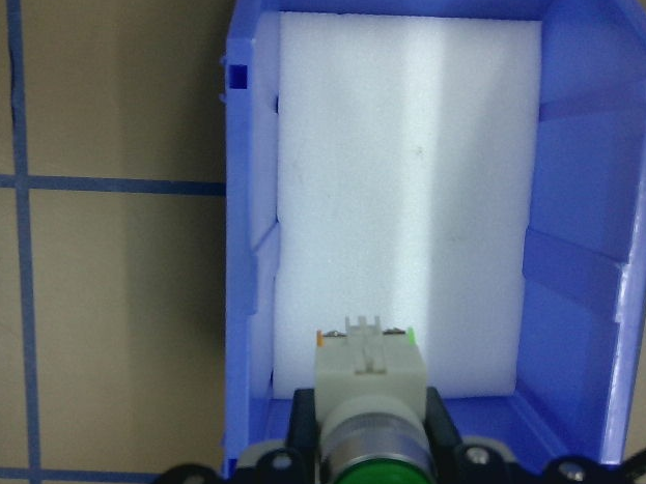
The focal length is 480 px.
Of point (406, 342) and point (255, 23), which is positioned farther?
point (255, 23)

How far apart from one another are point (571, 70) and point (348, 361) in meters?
0.26

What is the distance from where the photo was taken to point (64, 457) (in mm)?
395

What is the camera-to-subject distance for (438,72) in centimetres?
34.1

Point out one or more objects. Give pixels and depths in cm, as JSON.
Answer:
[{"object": "blue bin", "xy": [250, 250], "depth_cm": 24.9}, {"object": "button", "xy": [370, 404], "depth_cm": 13.8}]

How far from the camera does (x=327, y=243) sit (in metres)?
0.36

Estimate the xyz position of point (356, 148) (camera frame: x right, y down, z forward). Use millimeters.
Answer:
(24, -68, 348)

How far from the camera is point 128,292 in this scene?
0.37 m

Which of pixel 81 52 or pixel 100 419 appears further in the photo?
pixel 100 419

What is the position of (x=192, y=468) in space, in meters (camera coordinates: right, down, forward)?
(-0.030, 0.052, 0.109)

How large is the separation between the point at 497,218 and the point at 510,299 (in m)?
0.06

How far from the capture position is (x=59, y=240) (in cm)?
36.6

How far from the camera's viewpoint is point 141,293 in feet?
1.22

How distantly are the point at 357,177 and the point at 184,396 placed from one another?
8.71 inches

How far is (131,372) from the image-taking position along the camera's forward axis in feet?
1.26

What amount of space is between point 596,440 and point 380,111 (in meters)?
0.26

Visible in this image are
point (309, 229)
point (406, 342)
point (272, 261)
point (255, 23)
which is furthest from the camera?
point (309, 229)

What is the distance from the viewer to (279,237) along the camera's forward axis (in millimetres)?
349
